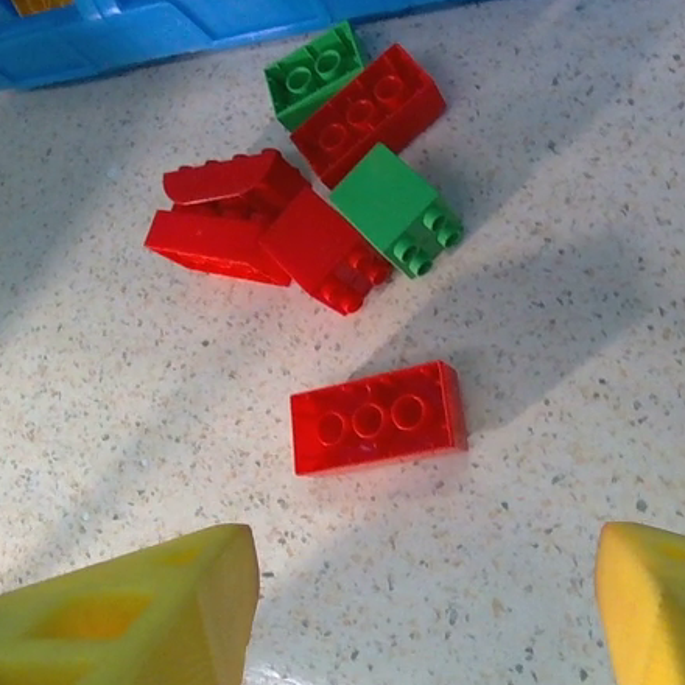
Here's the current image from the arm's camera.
Input: To head to the green brick at pixel 385,198, should the red lego at pixel 402,414 move down or up in the image?
Output: Up.
Input: In the picture, does the green brick at pixel 385,198 sit to the left or to the right of the jaws of the gripper?
Output: Left.
